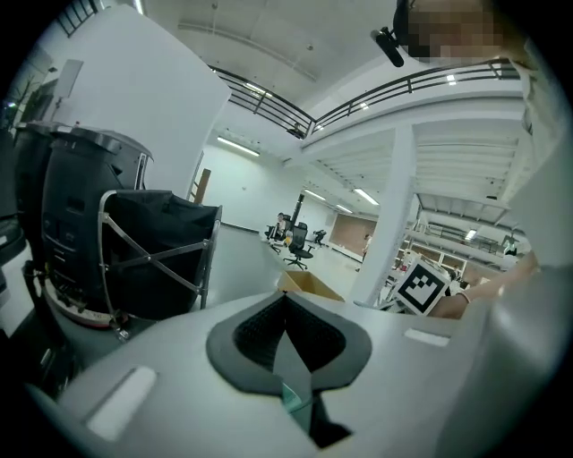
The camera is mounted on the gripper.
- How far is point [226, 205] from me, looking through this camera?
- Roughly 377.7 cm.
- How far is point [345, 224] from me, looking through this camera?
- Roughly 511.8 cm.
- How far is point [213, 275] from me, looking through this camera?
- Roughly 140.0 cm.
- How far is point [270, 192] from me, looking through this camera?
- Roughly 429.2 cm.
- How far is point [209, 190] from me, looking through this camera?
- Roughly 347.9 cm.
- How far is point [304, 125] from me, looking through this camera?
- Roughly 323.9 cm.
